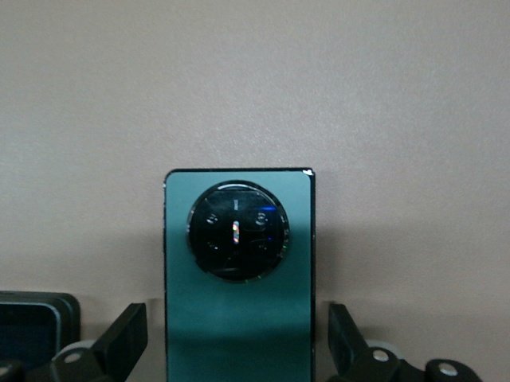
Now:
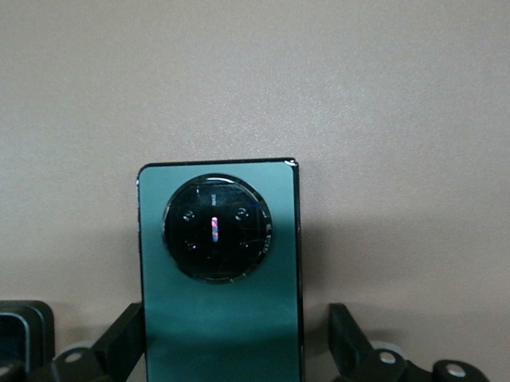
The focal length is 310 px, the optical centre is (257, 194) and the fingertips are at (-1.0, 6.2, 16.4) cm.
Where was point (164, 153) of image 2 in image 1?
[191, 159]
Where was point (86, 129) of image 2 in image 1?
[118, 133]
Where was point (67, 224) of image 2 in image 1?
[96, 223]
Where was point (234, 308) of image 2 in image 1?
[251, 306]
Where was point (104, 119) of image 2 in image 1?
[135, 125]
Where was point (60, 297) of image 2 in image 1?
[87, 290]
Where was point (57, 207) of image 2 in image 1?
[88, 206]
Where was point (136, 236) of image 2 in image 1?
[162, 236]
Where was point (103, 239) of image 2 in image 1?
[130, 237]
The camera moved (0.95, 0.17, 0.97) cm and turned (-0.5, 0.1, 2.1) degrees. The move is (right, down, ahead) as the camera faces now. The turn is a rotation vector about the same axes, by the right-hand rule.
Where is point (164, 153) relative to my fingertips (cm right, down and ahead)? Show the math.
Match in image 1: (191, 159)
Lens distortion: small
With the camera's turn undone = (191, 159) rotated by (0.5, -0.1, -2.1) degrees = (189, 159)
Disparity in x = 189 - 164 = 25 px
Pixels from centre = 189 - 257 = -68 px
Depth = (focal length × move right - pixels from centre × move ahead) / disparity = (310 × 0.95 - (-68) × 0.97) / 25 = (294.5 - (-65.96)) / 25 = 360.46 / 25 = 14.4 cm
Right of the camera = (x - centre x) × depth / focal length = (164 - 257) × 14.4 / 310 = -4.3 cm
Down from the camera = (y - centre y) × depth / focal length = (153 - 194) × 14.4 / 310 = -1.9 cm
Offset = (right, down, depth) - fingertips = (-4.3, -1.9, 14.4) - (-1.0, 6.2, 16.4) = (-3.3, -8.1, -2.0) cm
Is that point where the fingertips would close? no
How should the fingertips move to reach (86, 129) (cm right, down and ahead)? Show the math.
Match in image 1: (118, 133)
Lens distortion: small
With the camera's turn undone = (118, 133) rotated by (0.5, -0.1, -2.1) degrees = (115, 135)
Disparity in x = 115 - 86 = 29 px
Pixels from centre = 115 - 257 = -142 px
Depth = (focal length × move right - pixels from centre × move ahead) / disparity = (310 × 0.95 - (-142) × 0.97) / 29 = (294.5 - (-137.74)) / 29 = 432.24 / 29 = 14.9 cm
Right of the camera = (x - centre x) × depth / focal length = (86 - 257) × 14.9 / 310 = -8.2 cm
Down from the camera = (y - centre y) × depth / focal length = (129 - 194) × 14.9 / 310 = -3.1 cm
Offset = (right, down, depth) - fingertips = (-8.2, -3.1, 14.9) - (-1.0, 6.2, 16.4) = (-7.2, -9.3, -1.5) cm
Is that point where the fingertips would close? no
